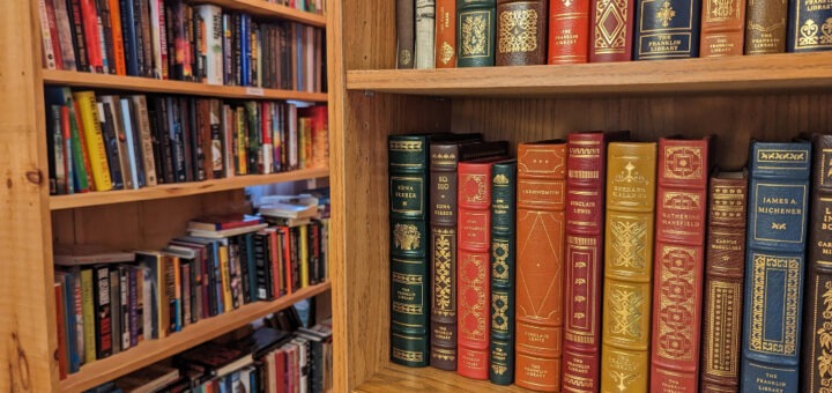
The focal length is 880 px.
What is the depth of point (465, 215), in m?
0.891
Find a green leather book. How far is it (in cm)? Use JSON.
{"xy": [503, 271], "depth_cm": 88.0}
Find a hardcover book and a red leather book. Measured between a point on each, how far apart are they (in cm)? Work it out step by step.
Hardcover book: at (447, 242), depth ≈ 90.6 cm
Red leather book: at (473, 266), depth ≈ 89.4 cm
Gap in the image plane ≈ 3.5 cm
Depth gap = 90.6 − 89.4 = 1.2 cm
Total distance = √(gap in the image plane² + depth gap²) = √(3.5² + 1.2²) = 3.7 cm
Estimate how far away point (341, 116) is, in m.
0.865
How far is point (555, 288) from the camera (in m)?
0.858
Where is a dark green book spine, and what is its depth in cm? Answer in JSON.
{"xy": [409, 249], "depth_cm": 91.8}
